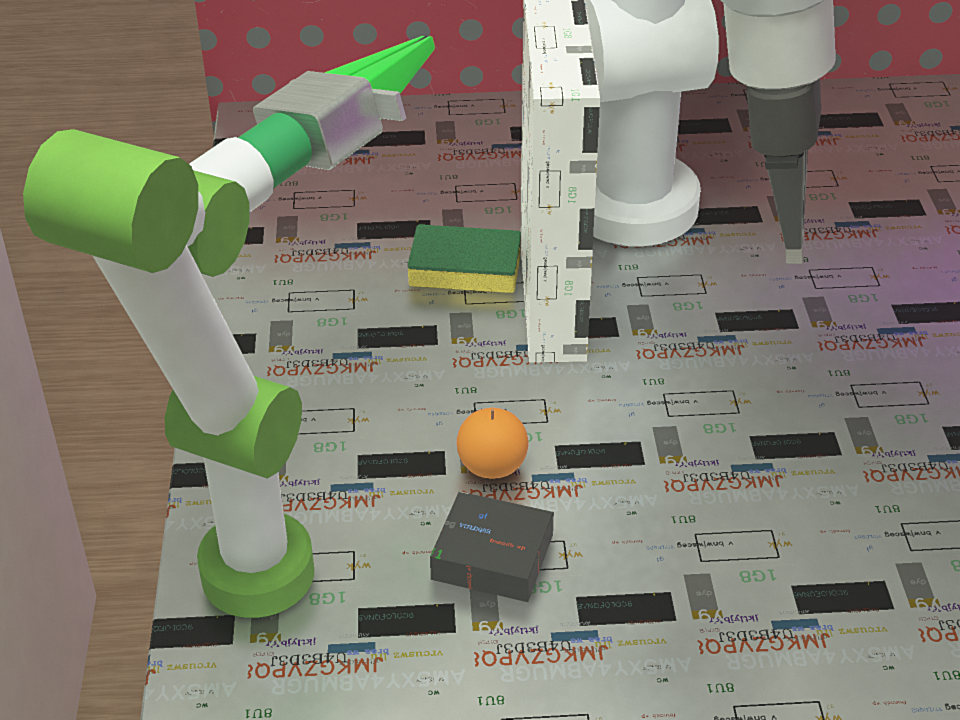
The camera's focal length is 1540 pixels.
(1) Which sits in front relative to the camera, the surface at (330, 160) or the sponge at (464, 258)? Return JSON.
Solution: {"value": "surface at (330, 160)"}
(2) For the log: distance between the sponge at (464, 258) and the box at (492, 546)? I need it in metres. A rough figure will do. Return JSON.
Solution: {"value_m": 0.4}
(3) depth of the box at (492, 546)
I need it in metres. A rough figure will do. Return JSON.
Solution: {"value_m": 1.2}
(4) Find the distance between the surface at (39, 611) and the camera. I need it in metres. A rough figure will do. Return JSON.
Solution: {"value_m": 2.0}
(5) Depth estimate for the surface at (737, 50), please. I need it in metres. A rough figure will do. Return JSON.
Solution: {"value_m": 1.1}
